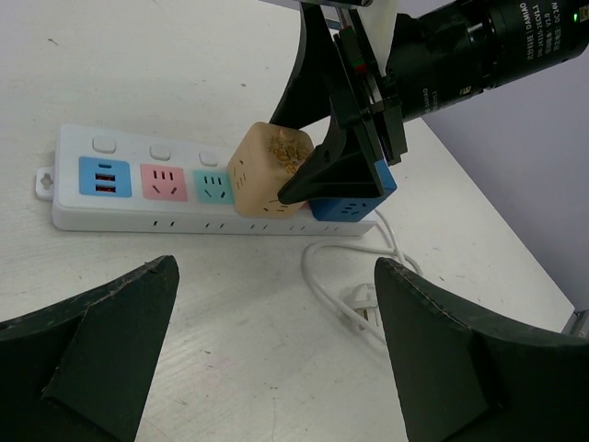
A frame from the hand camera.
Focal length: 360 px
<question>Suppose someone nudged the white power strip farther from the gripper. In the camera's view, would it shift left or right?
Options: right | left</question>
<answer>left</answer>
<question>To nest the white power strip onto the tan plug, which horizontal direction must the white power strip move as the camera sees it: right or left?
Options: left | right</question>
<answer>right</answer>
